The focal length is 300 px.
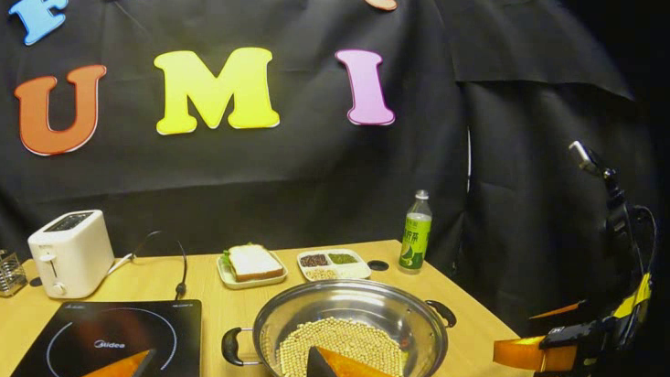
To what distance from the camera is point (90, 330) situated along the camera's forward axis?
24.4cm

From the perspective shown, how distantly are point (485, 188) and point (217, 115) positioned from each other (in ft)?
2.81

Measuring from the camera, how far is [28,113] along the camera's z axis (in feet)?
1.46

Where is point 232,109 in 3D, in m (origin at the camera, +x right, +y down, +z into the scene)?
(-0.260, -0.251, 0.734)

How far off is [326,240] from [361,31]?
78.9 cm

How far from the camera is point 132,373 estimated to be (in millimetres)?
78

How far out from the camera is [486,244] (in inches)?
35.14

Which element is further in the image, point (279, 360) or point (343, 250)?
point (343, 250)

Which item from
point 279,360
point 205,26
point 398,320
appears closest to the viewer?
point 279,360

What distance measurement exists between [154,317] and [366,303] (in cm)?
32.3

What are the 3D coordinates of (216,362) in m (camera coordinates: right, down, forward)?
(-0.137, 0.253, 0.288)

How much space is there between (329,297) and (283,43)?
770 millimetres

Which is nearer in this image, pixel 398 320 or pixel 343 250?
pixel 398 320

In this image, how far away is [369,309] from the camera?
41.7cm

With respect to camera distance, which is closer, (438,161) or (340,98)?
(340,98)

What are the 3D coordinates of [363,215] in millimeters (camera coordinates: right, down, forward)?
(91, 93, 917)

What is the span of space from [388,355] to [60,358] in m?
0.43

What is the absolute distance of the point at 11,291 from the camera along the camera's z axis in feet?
0.90

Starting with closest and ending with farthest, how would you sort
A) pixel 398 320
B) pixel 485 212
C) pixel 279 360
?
pixel 279 360, pixel 398 320, pixel 485 212

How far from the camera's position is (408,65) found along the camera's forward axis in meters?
0.93

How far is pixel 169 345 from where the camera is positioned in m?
0.27

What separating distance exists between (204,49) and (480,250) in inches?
43.29

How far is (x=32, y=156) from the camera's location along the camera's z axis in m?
0.47
